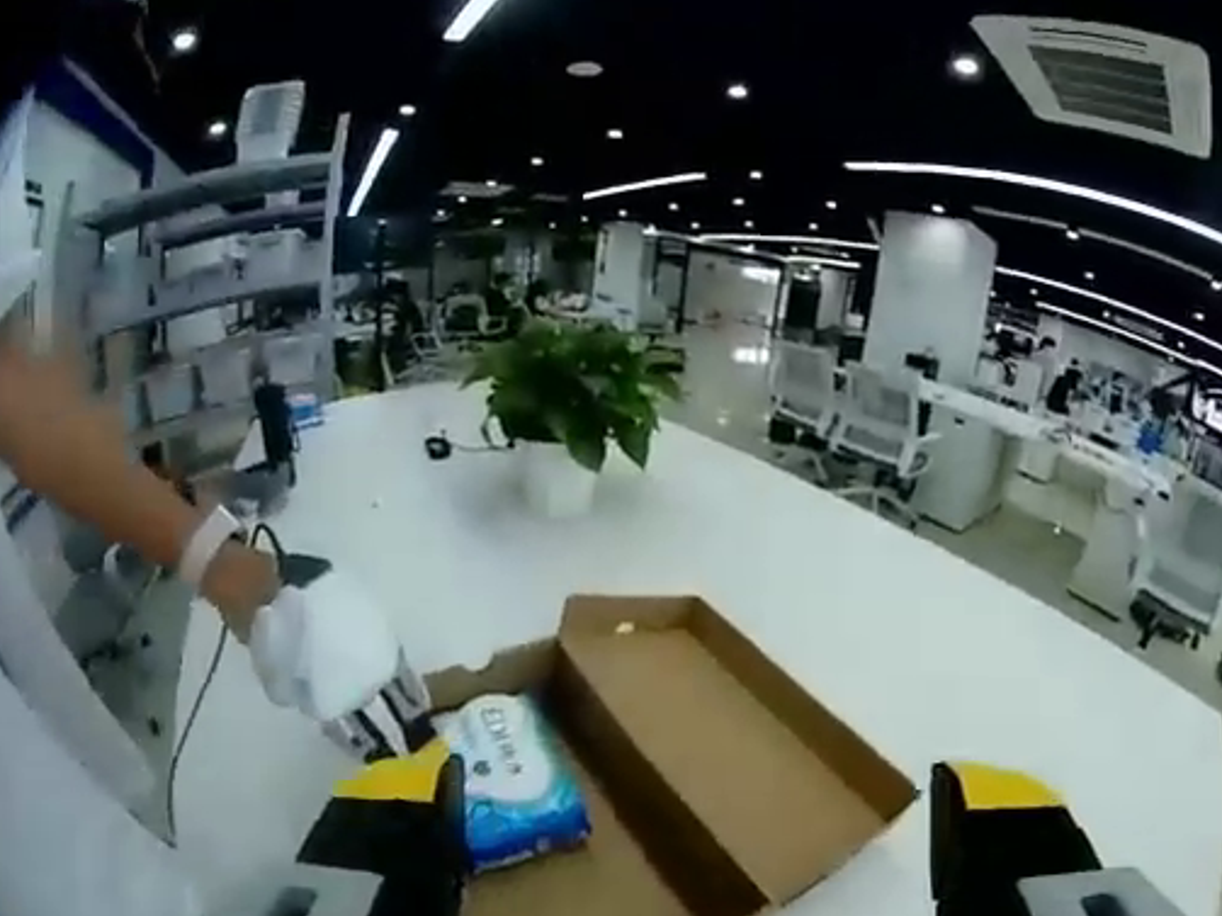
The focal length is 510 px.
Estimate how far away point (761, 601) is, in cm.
69.2
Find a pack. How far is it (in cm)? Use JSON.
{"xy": [511, 783], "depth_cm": 32.8}
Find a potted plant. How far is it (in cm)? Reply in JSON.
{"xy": [572, 394], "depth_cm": 74.1}
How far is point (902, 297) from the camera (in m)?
4.912
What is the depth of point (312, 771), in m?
0.345
